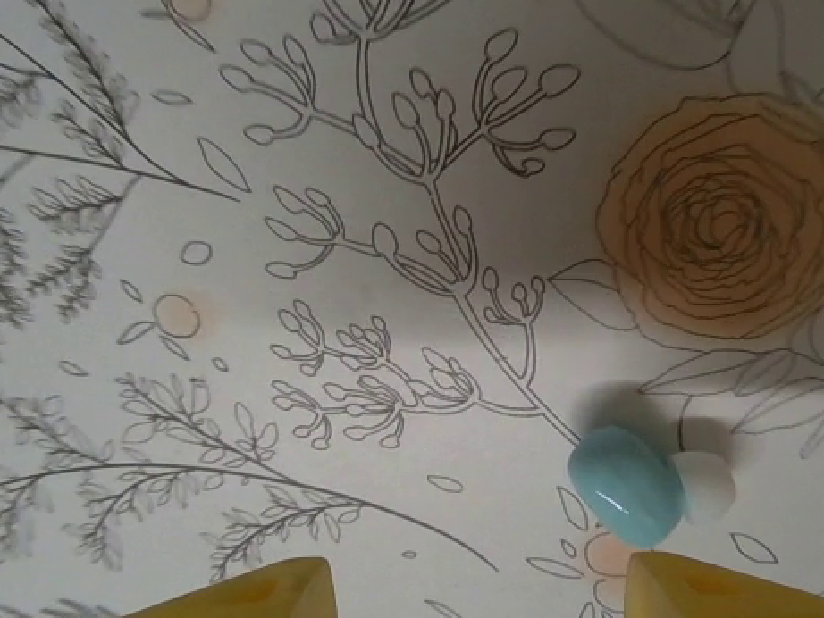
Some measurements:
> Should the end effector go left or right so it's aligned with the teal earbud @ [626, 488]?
Right
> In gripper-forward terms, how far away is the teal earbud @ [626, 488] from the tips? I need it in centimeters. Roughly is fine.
About 2 cm
